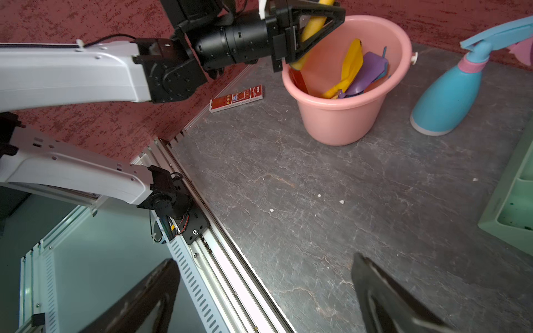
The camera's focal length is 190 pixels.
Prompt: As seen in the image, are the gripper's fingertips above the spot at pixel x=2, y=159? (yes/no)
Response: No.

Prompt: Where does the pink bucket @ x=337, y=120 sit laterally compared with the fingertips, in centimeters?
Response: 13.7 cm to the right, more or less.

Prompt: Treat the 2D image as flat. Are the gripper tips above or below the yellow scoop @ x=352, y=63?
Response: The gripper tips appear below the yellow scoop @ x=352, y=63 in the 2D image.

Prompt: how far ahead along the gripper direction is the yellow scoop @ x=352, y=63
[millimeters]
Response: Estimated 355 mm.

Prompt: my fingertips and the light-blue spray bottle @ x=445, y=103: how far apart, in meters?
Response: Looks like 0.445 m.

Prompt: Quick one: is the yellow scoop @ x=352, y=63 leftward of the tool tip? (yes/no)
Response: No

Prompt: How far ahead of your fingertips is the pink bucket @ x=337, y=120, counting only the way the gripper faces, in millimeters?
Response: Still 284 mm.

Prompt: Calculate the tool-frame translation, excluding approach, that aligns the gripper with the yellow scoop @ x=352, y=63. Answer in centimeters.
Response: Shift 17.6 cm to the right and 8.8 cm up.

